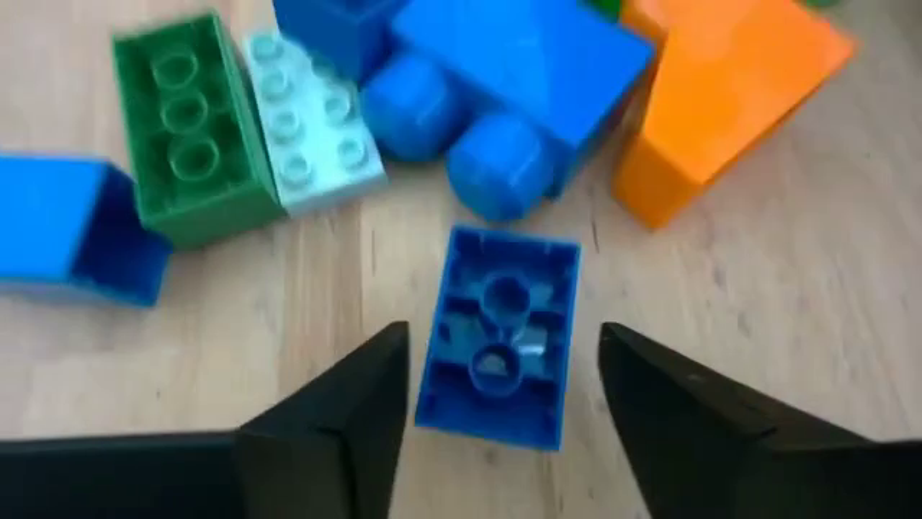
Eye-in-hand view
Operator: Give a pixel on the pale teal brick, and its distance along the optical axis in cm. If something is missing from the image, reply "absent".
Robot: (310,116), 14 centimetres
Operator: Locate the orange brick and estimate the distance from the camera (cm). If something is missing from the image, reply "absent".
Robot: (721,92), 11 centimetres
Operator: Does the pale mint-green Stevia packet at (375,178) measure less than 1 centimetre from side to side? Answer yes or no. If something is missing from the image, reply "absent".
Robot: absent
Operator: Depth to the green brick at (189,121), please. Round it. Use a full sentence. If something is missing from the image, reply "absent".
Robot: Looking through the camera, the green brick at (189,121) is about 13 centimetres away.
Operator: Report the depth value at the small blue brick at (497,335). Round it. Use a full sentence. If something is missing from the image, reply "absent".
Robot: The depth at the small blue brick at (497,335) is 10 centimetres.
